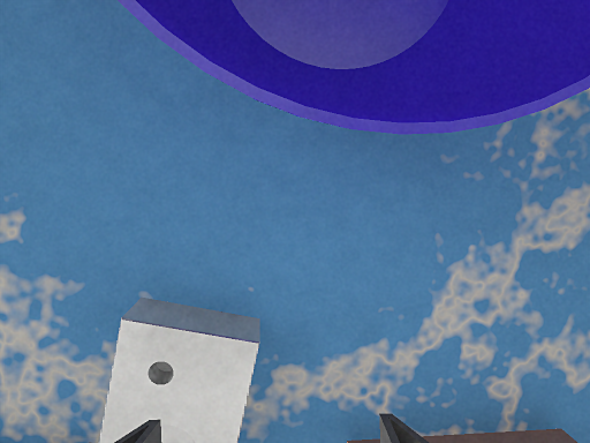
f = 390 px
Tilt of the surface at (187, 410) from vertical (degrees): 90
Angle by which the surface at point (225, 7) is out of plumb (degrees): 29
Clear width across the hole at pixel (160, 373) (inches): 0.4
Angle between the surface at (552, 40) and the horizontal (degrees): 71
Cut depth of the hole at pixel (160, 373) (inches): 0.4
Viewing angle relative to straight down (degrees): 8
